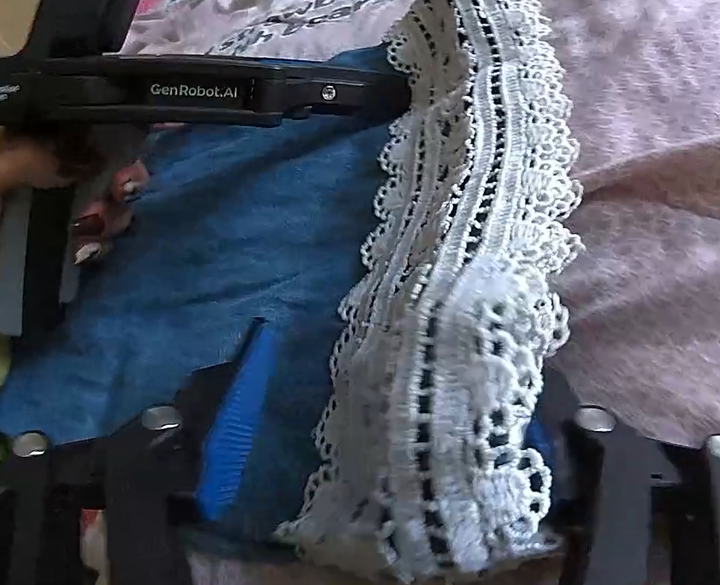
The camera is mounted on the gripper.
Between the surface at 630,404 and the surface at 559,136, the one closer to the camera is the surface at 630,404.
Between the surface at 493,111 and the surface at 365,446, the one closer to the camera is the surface at 365,446.
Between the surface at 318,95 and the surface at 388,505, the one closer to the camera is the surface at 388,505.
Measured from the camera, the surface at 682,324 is 8.5 centimetres away.
